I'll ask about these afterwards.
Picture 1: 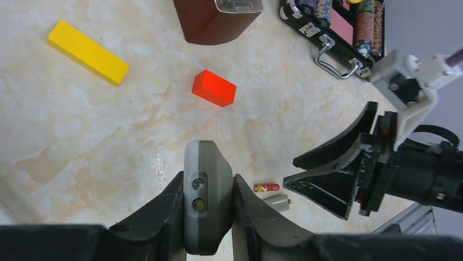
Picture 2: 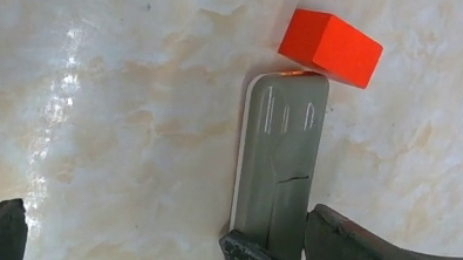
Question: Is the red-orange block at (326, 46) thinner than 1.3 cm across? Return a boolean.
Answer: False

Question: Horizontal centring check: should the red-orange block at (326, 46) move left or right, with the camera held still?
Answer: Left.

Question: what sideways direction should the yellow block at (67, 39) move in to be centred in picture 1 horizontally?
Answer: Right.

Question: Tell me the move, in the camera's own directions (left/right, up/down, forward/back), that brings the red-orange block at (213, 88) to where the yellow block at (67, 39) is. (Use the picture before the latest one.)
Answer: 14.2 cm left, 3.1 cm up and 7.4 cm back.

